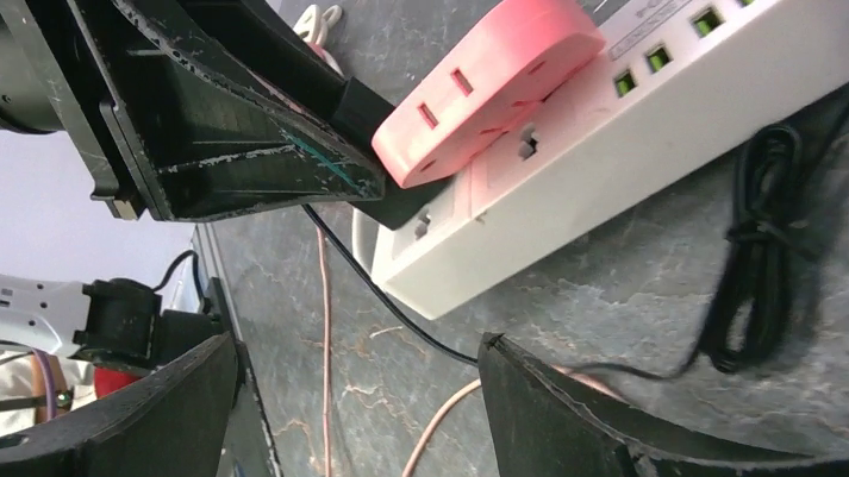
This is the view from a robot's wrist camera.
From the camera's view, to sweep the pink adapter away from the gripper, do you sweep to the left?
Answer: No.
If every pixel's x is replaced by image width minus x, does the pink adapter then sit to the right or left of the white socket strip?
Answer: Right.
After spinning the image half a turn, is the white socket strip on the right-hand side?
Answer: No.
